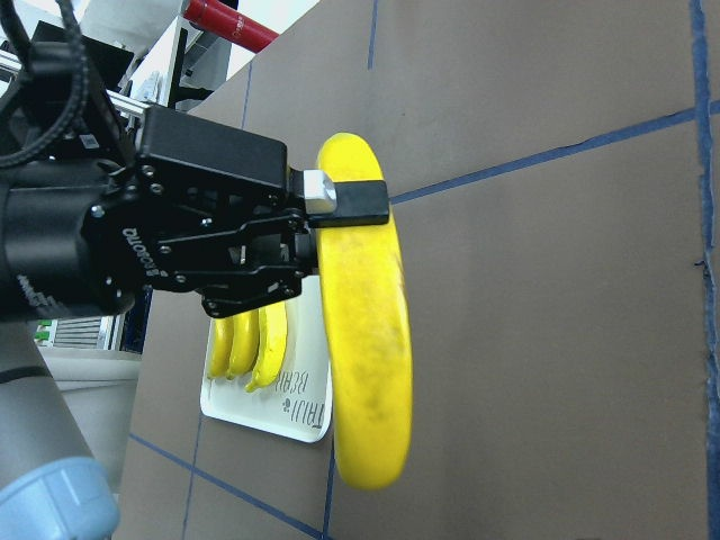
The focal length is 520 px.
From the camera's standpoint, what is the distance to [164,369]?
1113 mm

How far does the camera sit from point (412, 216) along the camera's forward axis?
0.595 meters

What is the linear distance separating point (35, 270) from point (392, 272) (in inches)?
6.43

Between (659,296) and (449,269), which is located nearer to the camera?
(659,296)

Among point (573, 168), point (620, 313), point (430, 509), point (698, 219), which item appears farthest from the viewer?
point (430, 509)

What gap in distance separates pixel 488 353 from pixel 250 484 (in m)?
0.457

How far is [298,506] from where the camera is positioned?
65.6 cm

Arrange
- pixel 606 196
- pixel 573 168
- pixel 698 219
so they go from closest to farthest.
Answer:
pixel 698 219 → pixel 606 196 → pixel 573 168

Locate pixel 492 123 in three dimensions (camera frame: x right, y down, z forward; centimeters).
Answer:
(13.2, -14.7, 52.7)

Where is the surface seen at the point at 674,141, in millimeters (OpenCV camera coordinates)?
(232, -94, 384)

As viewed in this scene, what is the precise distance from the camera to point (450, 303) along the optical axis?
52.5 cm

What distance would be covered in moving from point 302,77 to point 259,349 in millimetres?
459

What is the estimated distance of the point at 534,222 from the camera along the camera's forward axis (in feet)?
1.525

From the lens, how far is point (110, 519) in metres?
0.309

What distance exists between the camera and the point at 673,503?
1.117 ft

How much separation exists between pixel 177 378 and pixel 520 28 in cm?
88.3

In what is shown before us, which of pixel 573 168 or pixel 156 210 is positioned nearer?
pixel 156 210

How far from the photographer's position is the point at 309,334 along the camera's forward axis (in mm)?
710

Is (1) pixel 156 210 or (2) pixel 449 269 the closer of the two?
(1) pixel 156 210

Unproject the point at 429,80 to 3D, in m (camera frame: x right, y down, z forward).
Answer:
(0.080, -0.223, 0.617)

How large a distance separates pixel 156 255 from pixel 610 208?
34.0cm

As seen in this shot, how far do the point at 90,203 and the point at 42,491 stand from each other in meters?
0.173

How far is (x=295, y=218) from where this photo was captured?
10.00 inches
